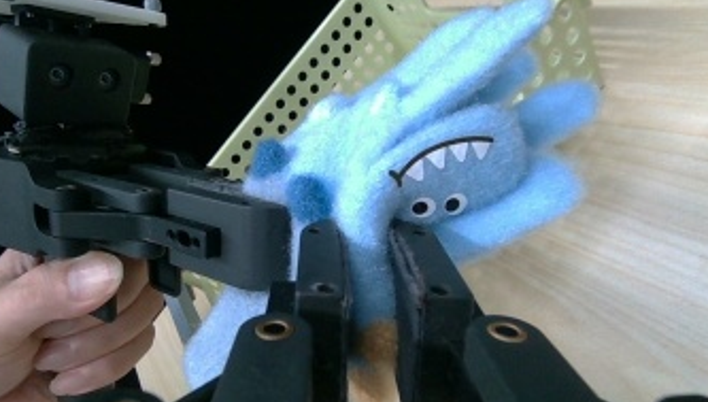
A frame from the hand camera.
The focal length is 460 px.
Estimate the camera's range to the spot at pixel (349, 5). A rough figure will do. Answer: 0.39 m
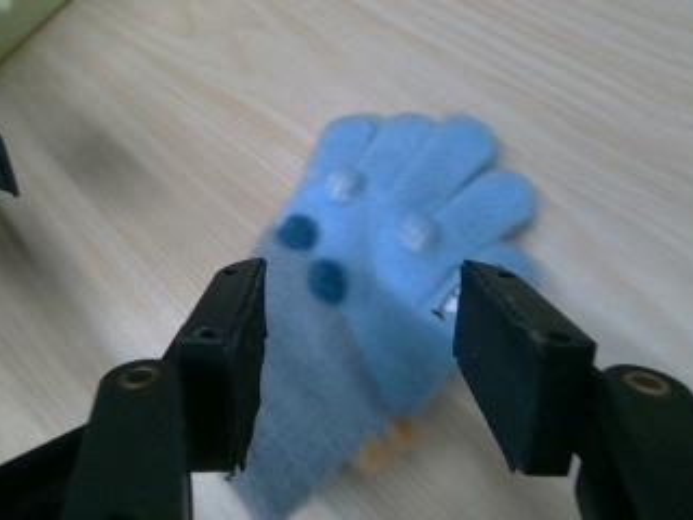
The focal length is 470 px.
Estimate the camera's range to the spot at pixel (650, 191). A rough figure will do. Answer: 0.16 m
